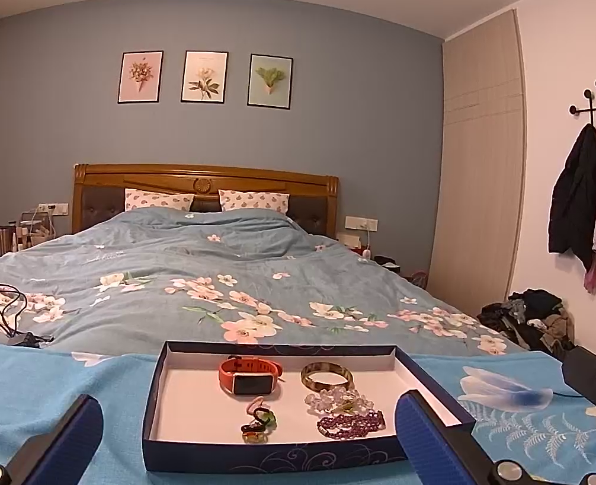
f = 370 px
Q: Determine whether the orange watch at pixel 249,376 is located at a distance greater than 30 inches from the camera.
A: no
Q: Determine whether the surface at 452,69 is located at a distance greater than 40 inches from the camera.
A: yes
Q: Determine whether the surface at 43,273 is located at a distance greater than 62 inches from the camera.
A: no
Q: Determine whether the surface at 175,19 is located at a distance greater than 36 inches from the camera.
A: yes
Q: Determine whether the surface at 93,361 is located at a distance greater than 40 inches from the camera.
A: no
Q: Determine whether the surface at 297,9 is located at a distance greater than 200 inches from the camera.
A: no
